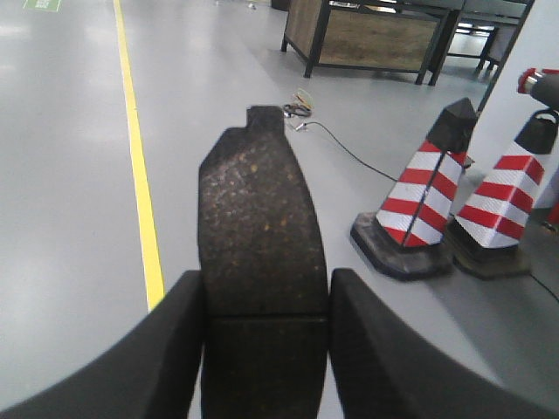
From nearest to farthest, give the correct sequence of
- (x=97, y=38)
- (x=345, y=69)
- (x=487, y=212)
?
(x=487, y=212) → (x=97, y=38) → (x=345, y=69)

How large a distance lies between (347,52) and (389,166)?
1407 millimetres

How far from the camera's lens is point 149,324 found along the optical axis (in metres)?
0.09

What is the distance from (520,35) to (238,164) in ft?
8.10

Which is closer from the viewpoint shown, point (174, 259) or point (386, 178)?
point (174, 259)

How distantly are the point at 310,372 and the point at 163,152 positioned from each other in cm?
208.0

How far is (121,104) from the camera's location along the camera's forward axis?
8.134 feet

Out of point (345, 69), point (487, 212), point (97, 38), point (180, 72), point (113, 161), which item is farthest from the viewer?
point (345, 69)

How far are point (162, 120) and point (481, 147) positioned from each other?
1790mm

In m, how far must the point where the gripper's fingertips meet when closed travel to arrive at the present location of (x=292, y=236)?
0.02

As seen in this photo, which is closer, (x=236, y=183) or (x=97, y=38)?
(x=236, y=183)

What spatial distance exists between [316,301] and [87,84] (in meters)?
2.82

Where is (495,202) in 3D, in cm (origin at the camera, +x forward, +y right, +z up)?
(174.9, 91.5, -5.1)

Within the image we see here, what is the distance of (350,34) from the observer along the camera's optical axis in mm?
3384

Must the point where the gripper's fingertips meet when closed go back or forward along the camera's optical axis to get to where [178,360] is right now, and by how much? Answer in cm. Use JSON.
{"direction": "back", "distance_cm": 3.8}

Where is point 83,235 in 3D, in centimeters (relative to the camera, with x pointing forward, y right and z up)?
(156.0, -66.7, -16.2)

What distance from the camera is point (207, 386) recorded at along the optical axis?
13.2cm

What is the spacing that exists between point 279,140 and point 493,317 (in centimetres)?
174.5

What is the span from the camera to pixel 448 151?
1.52m

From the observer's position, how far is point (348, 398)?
0.10m

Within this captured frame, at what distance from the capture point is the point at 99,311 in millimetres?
1306

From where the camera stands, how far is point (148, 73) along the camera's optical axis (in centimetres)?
293.5

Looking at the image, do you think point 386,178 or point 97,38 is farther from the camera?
point 97,38

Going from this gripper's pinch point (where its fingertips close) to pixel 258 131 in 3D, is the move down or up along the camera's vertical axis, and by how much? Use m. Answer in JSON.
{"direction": "up", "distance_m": 0.049}

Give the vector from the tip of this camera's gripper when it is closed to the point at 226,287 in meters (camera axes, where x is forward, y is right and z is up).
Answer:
(-0.003, -0.012, 0.004)

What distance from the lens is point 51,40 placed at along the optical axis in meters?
3.13

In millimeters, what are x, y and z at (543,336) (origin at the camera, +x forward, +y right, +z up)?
(1564, 994, -529)
